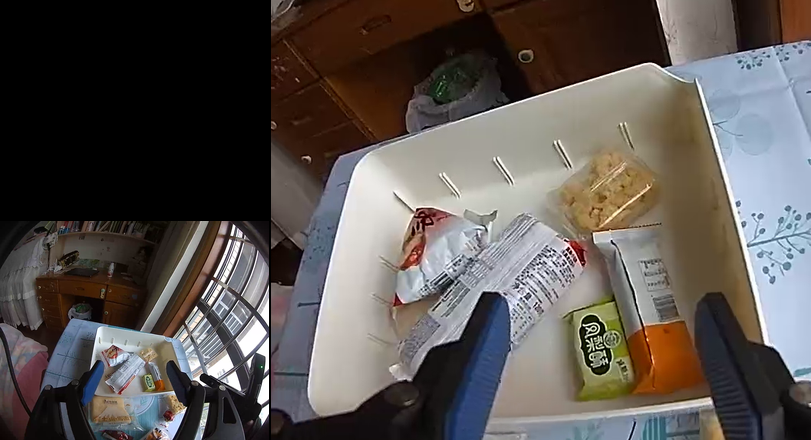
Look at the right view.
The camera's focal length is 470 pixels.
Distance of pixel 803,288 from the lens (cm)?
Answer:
29.3 cm
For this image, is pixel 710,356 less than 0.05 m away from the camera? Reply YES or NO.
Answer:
NO
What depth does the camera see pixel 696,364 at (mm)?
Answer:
282 mm
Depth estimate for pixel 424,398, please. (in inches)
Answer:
3.4 in
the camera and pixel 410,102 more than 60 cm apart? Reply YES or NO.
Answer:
YES
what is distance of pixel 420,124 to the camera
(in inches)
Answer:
54.1 in
